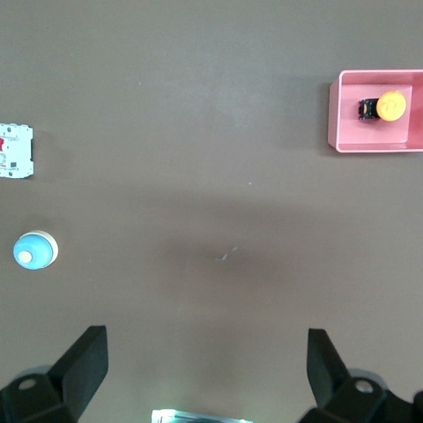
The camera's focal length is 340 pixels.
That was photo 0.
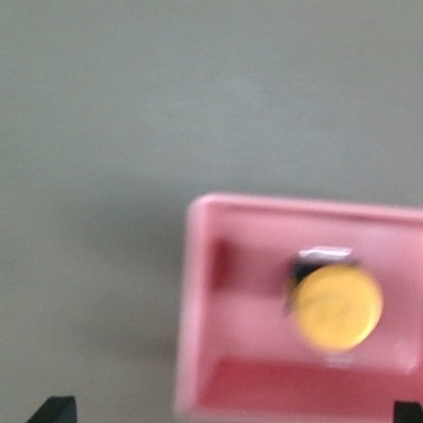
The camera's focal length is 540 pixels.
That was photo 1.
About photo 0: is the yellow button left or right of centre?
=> right
